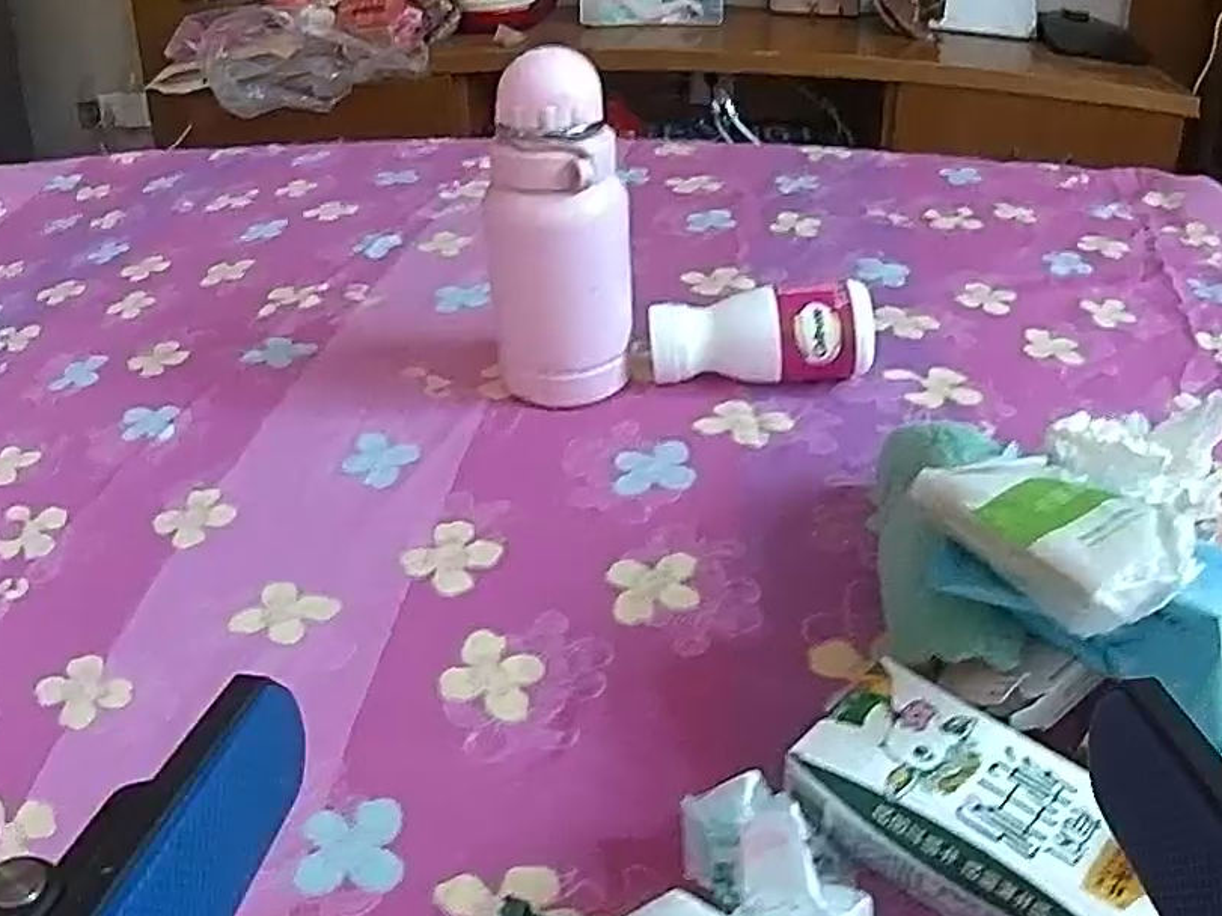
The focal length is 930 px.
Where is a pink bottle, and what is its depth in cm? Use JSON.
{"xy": [553, 217], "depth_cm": 40.0}
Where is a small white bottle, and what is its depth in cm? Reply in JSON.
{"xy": [763, 333], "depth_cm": 44.7}
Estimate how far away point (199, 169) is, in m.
0.80
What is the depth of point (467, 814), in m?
0.27
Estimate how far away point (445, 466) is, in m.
0.41
